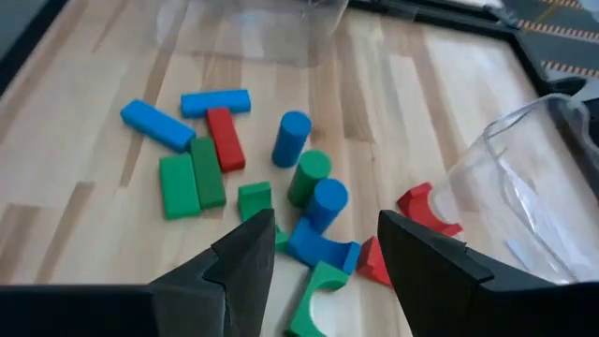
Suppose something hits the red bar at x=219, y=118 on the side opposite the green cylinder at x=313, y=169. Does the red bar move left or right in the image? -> right
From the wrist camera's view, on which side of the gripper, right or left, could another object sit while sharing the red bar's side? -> left
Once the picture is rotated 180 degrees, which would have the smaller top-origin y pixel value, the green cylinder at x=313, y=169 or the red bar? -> the green cylinder
